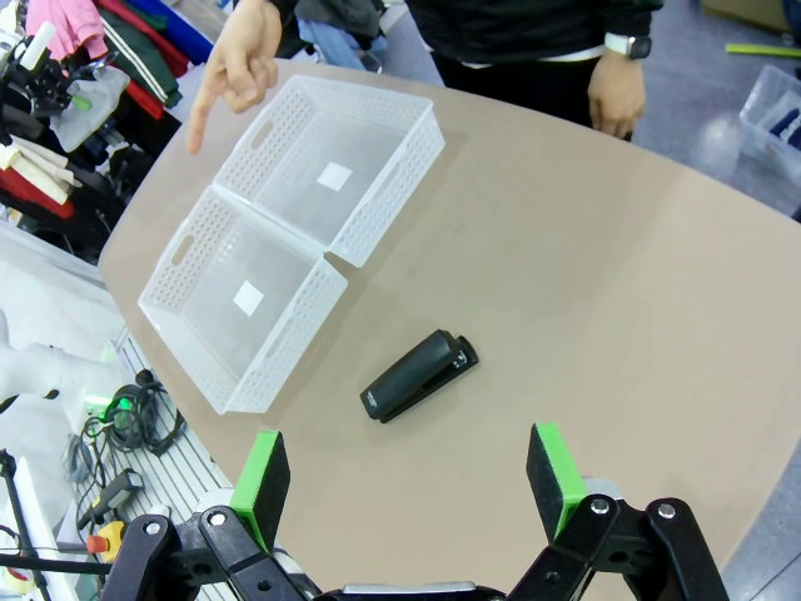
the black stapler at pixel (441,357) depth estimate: 42 centimeters
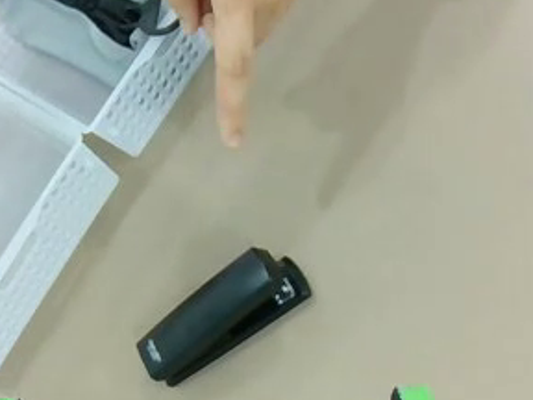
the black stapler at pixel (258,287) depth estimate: 41 centimeters
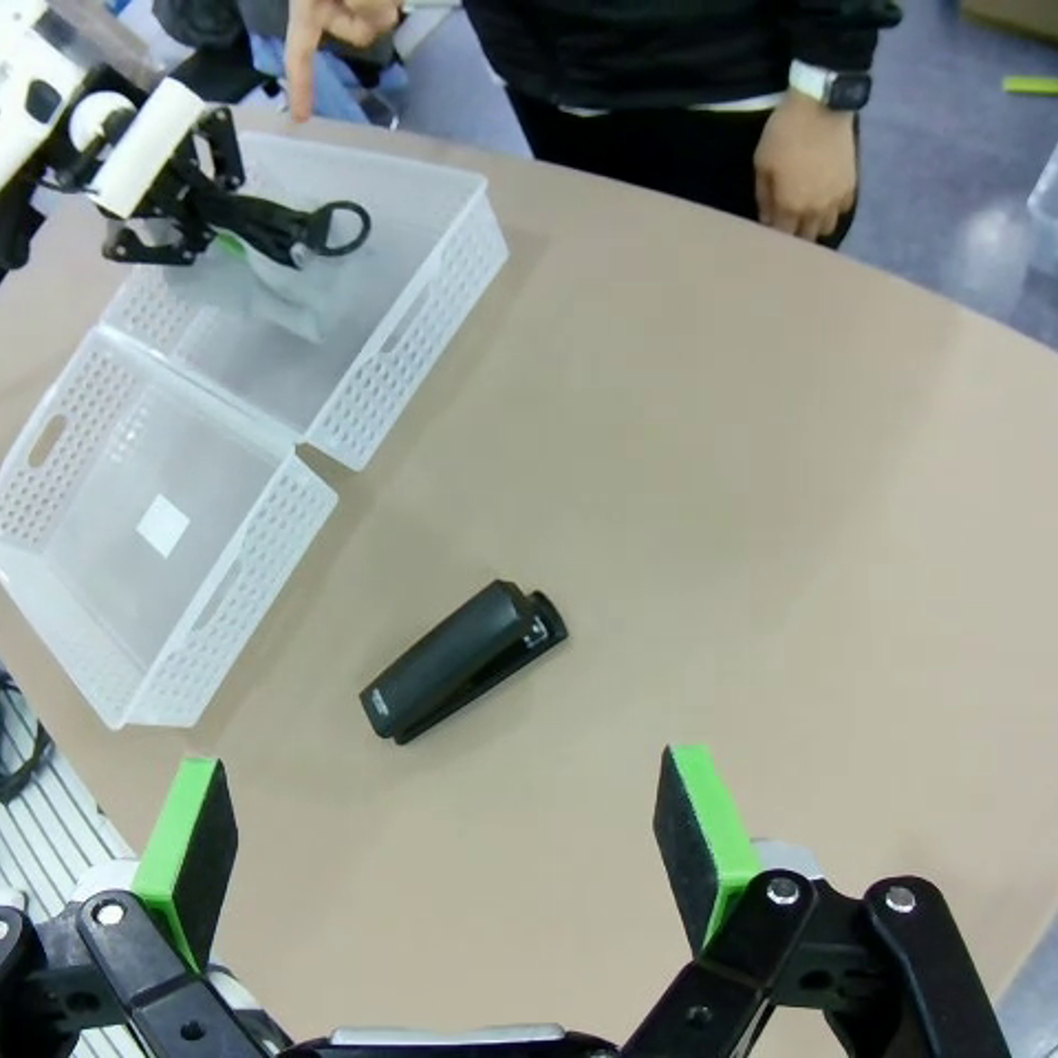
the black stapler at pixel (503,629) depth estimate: 42 centimeters
